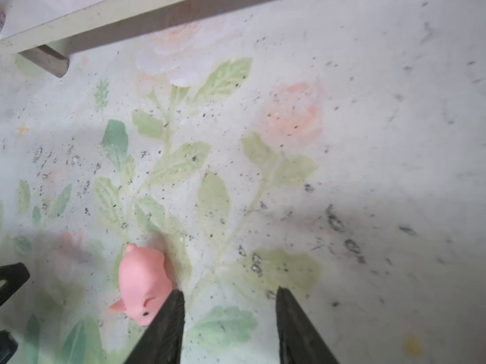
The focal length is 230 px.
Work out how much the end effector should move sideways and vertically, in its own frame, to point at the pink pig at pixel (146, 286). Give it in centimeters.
Left 5.0cm; down 3.9cm
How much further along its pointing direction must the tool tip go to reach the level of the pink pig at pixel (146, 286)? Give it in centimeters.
Roughly 3.8cm
